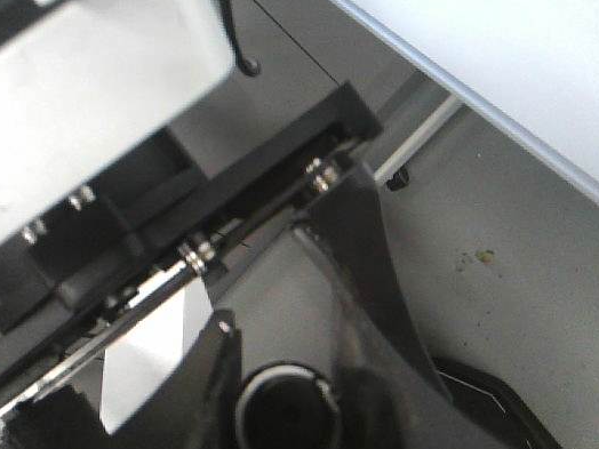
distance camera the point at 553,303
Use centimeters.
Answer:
Approximately 99.9 cm
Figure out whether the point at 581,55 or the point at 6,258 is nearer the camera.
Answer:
The point at 6,258
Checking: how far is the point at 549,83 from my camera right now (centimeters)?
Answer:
Approximately 40.5 cm
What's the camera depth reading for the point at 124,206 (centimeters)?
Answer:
Approximately 13.7 cm
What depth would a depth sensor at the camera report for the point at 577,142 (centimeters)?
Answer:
Approximately 40.9 cm
